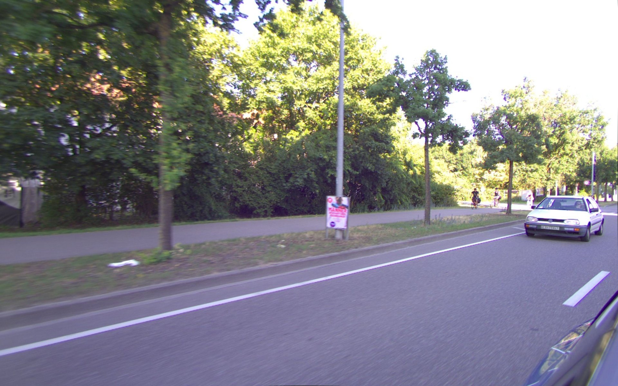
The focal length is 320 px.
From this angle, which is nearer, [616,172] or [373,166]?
[373,166]

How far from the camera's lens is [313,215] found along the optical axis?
14361 mm

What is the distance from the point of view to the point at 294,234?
9.38m

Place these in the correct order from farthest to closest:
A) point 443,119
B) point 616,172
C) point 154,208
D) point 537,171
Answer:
point 616,172 > point 537,171 > point 154,208 > point 443,119

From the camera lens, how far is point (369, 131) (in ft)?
58.3

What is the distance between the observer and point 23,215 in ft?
46.5

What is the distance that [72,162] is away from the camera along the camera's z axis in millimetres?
9624

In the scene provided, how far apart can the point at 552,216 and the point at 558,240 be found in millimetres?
997

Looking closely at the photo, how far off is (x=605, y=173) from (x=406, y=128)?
136ft

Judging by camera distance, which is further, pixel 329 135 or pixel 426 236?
pixel 329 135

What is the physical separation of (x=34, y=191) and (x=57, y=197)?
9.33ft

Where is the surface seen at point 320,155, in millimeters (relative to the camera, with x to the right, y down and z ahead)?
(768, -1579, 15340)

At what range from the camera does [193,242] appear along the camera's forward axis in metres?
7.64

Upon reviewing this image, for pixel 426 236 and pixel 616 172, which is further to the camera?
pixel 616 172

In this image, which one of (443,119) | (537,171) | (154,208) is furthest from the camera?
(537,171)

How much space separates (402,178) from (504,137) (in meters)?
6.42

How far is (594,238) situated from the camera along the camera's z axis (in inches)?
400

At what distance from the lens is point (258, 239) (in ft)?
27.3

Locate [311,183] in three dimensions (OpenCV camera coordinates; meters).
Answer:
(0.36, -0.28, 16.38)

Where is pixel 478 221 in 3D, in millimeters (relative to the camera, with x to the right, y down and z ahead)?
(7376, 1322, 13599)

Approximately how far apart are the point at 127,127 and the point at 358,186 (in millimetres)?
19043

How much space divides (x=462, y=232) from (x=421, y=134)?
3.82 meters

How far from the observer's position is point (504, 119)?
788 inches
